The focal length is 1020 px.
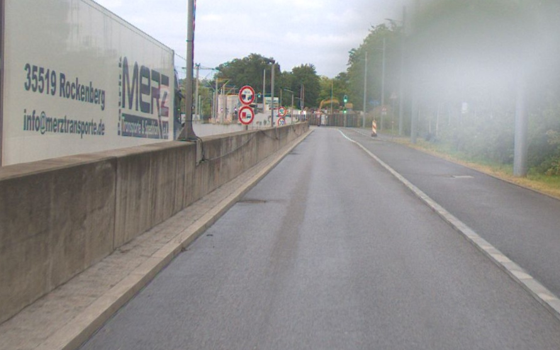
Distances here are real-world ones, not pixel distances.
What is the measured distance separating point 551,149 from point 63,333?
915 inches

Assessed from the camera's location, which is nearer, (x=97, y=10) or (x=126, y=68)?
(x=97, y=10)

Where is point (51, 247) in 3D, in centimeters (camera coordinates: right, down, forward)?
(-175, 53, 807)

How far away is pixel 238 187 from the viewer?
64.4 ft

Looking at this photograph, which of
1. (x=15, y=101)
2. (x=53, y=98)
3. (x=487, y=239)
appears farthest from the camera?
(x=53, y=98)

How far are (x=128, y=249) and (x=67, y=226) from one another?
6.38 ft

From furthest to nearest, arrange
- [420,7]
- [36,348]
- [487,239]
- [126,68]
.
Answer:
[420,7] → [126,68] → [487,239] → [36,348]

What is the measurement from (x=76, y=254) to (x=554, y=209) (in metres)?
9.17

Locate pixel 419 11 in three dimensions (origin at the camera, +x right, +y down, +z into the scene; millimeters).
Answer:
(8026, -9013, 57984)

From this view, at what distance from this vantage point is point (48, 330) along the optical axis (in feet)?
22.4

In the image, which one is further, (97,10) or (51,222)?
(97,10)

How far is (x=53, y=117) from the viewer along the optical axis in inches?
584

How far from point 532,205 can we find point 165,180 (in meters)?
6.25

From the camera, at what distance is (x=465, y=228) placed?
13.6 m

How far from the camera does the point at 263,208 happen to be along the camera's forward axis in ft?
54.4

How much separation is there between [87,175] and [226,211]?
21.8 feet

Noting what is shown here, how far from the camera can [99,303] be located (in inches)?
309

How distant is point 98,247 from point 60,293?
177cm

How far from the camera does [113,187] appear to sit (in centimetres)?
1031

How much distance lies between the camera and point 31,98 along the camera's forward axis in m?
13.8

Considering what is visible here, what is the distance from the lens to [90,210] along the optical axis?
9.36m

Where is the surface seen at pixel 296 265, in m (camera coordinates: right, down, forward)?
(0.16, 0.86, 10.21)

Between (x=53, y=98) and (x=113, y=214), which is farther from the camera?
(x=53, y=98)
